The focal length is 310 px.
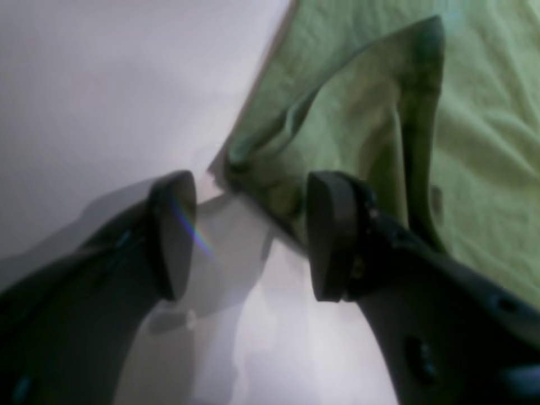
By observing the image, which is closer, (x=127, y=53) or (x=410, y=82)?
(x=127, y=53)

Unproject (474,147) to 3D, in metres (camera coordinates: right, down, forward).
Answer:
(0.125, -0.033, 0.192)

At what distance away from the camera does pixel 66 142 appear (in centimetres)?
9.9

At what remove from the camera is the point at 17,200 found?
0.304ft

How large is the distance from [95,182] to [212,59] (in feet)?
0.218

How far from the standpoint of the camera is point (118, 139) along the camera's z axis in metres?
0.106

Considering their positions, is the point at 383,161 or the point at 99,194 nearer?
the point at 99,194

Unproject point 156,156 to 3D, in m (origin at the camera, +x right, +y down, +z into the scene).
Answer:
(-0.042, -0.017, 0.112)

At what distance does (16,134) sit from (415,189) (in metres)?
0.169

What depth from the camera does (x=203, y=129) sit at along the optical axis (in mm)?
121

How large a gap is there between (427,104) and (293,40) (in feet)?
0.276

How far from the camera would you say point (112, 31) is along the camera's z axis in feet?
0.349

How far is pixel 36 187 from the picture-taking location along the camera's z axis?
0.095 m

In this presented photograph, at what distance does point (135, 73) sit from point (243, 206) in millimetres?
64

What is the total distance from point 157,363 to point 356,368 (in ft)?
0.305

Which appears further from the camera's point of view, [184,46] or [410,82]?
[410,82]

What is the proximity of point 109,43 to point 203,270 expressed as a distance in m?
0.089

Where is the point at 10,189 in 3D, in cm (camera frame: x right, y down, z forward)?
(-8.1, -0.4, 9.2)

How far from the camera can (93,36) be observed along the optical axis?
0.341ft

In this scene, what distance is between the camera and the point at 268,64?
0.136 m

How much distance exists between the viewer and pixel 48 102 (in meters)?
0.097
